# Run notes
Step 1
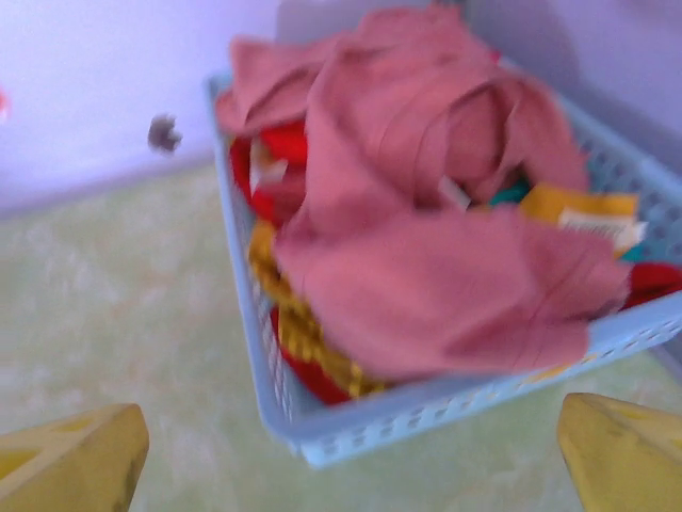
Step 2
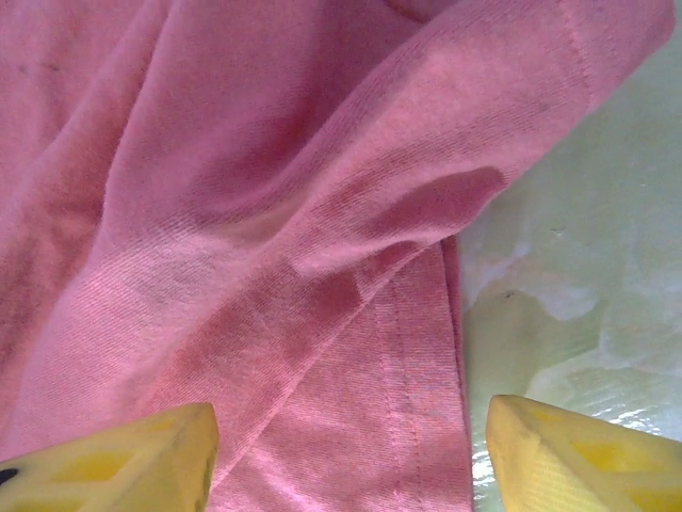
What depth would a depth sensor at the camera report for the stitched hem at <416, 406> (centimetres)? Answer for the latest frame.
11.9 cm

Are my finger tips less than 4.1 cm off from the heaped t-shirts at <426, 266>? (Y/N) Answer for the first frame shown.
N

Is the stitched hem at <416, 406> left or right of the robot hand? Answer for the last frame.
Right

